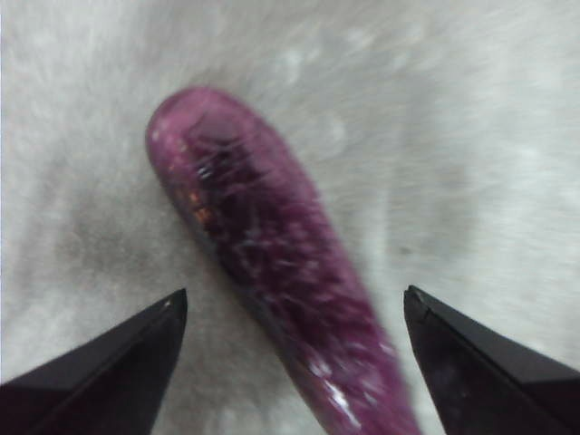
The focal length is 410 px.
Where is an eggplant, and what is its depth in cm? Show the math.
Position in the image: (272, 263)
Edge pixels: (242, 300), (336, 237)
Size in the image = √((336 - 242)² + (300 - 237)²) = 113 px
Physical size ≈ 3.8 cm
Distance from the camera = focal length · physical size / size in the image = 410 · 3.8 / 113 = 13.8 cm
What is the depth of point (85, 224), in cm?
14.9
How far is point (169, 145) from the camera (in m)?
0.132
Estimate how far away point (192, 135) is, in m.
0.130
